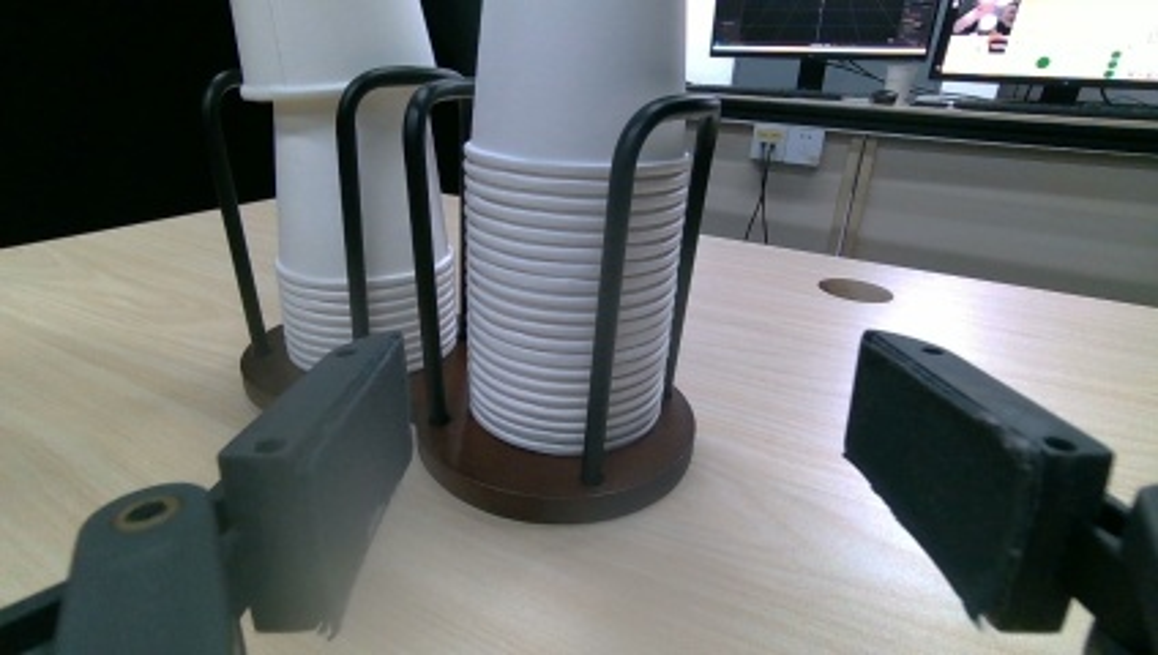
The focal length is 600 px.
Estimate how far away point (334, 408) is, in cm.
7.5
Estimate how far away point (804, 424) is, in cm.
25.2
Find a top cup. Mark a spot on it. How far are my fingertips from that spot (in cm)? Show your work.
Where the fingertips would meet: at (625, 361), depth ≈ 11.2 cm
Top cup: at (580, 61), depth ≈ 16.0 cm
Ahead = object depth - fingertip depth = 16.0 - 11.2 = 4.8 cm
Right of the fingertips ≈ -0.8 cm
Down from the fingertips ≈ -7.8 cm
Total distance = √(ahead² + right² + down²) = √(4.8² + (-0.8)² + (-7.8)²) = 9.2 cm
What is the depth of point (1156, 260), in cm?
129.5
